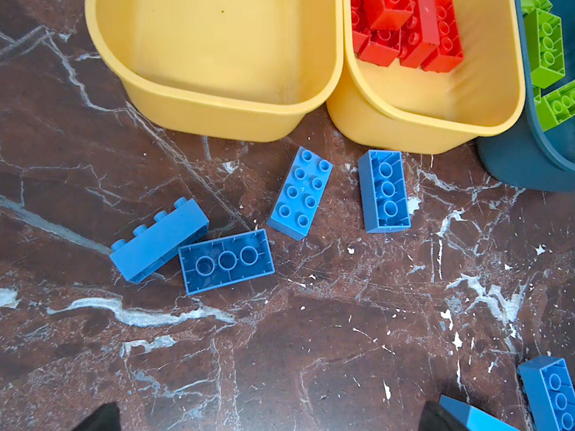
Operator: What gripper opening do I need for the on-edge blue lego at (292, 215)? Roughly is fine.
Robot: 31 mm, roughly.
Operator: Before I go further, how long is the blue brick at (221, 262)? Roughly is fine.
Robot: About 65 mm.
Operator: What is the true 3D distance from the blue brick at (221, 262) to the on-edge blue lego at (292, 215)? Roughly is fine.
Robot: It's about 65 mm.
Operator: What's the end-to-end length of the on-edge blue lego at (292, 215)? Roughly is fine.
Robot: 67 mm.
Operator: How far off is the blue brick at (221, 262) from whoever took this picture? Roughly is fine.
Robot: The depth is 219 mm.
